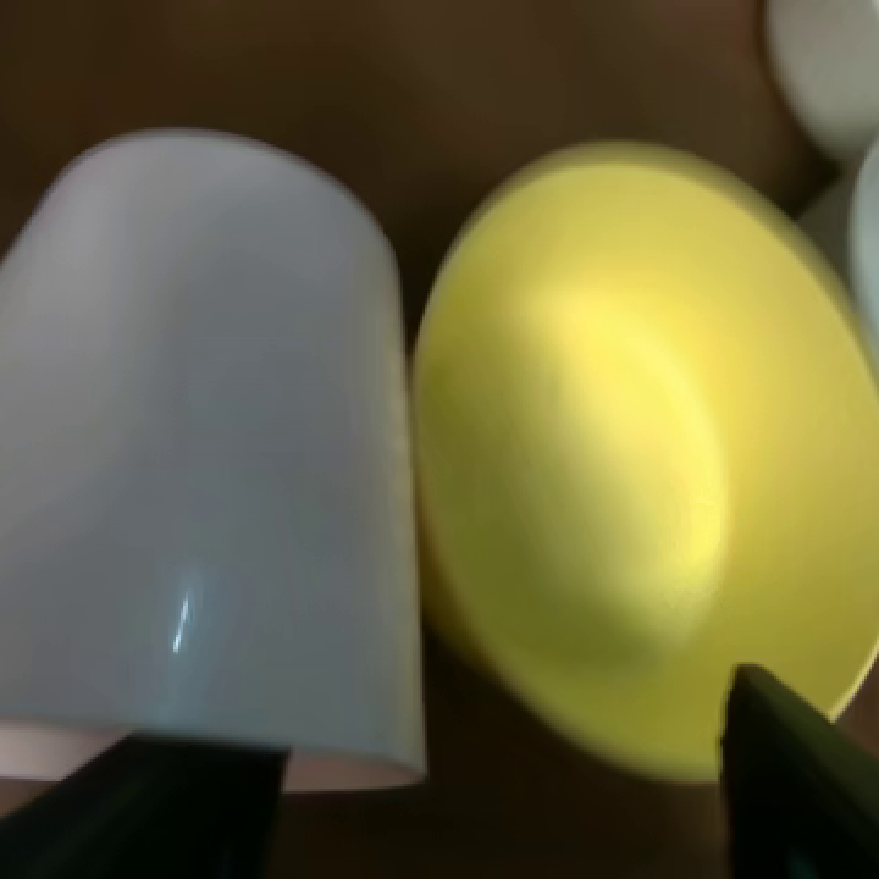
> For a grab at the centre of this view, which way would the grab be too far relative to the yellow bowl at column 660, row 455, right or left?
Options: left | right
left
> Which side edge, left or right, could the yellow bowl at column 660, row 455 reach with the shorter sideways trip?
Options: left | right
right
